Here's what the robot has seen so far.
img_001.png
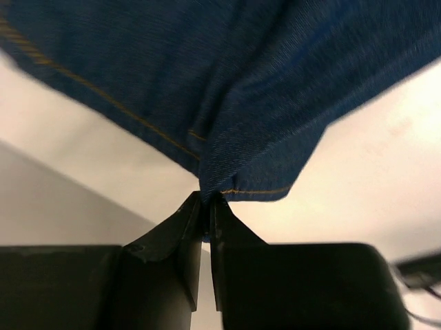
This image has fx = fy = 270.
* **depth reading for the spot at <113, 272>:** 3.2cm
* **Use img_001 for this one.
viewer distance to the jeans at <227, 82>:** 14.4cm
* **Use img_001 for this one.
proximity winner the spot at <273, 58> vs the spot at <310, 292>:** the spot at <310, 292>
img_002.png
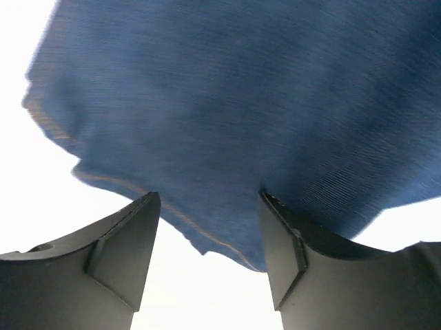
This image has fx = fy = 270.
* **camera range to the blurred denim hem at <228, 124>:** 12.9cm
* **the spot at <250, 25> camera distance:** 9.8cm
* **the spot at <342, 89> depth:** 10.3cm
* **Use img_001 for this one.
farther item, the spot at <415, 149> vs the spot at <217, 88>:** the spot at <415, 149>
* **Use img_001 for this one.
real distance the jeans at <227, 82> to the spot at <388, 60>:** 8.2cm
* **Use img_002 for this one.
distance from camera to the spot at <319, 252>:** 6.6cm
